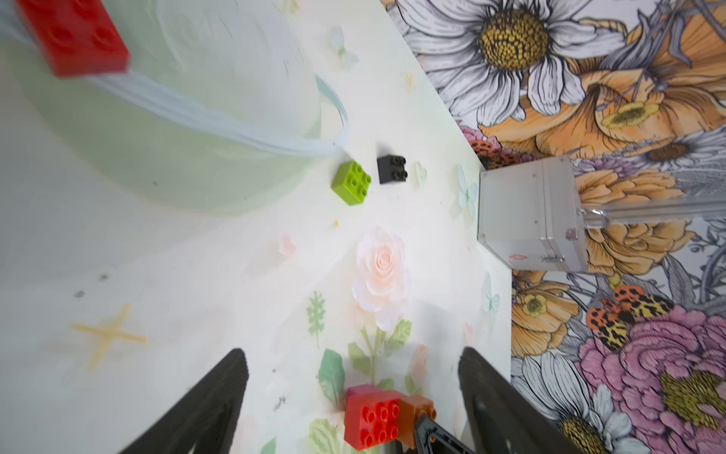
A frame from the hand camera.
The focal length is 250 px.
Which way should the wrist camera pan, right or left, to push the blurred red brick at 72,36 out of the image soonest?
right

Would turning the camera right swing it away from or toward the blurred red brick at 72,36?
away from

